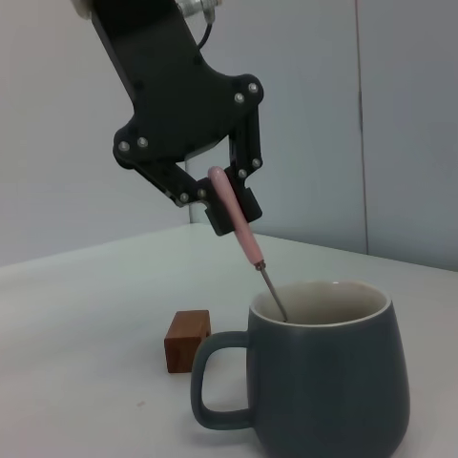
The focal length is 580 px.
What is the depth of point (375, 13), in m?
0.678
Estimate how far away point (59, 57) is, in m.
0.865
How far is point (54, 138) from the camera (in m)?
0.880
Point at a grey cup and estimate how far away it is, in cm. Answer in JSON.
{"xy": [329, 386], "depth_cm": 30.1}
